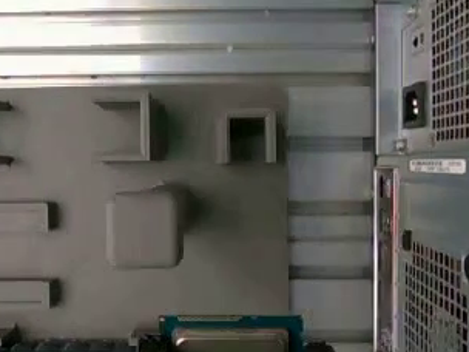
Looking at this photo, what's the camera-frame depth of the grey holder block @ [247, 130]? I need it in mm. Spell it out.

Three hundred sixty-three millimetres

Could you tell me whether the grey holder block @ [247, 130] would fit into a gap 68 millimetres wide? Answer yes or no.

Yes

